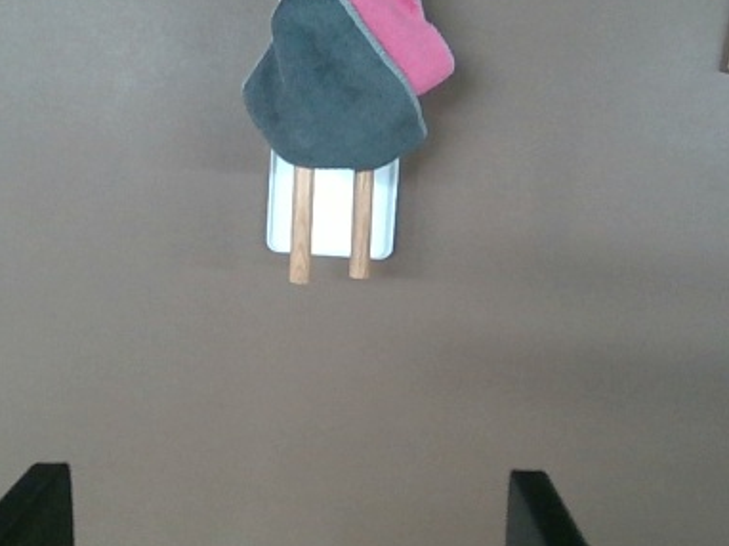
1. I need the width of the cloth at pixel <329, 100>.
0.100 m
